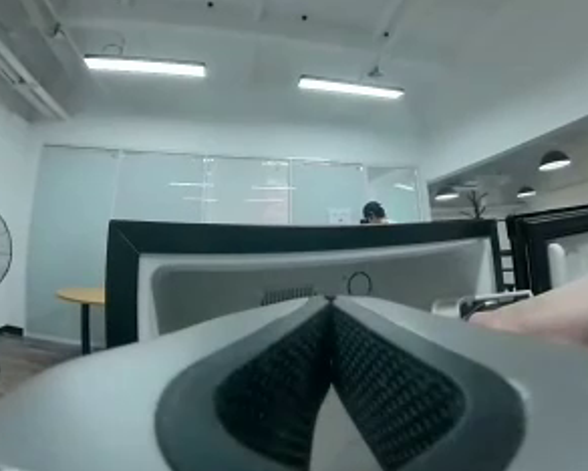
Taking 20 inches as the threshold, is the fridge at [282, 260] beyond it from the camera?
No.
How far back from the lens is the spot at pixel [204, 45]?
~339.8 centimeters.
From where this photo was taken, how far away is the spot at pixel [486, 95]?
~343.1 centimeters.
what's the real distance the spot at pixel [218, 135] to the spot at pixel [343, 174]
~196.7 centimeters.
